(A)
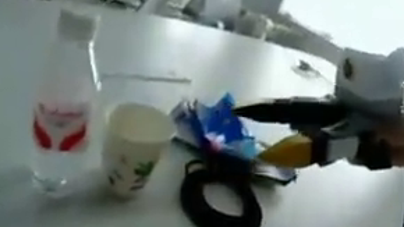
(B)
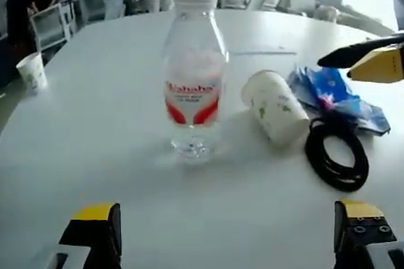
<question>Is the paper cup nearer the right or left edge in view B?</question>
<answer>right</answer>
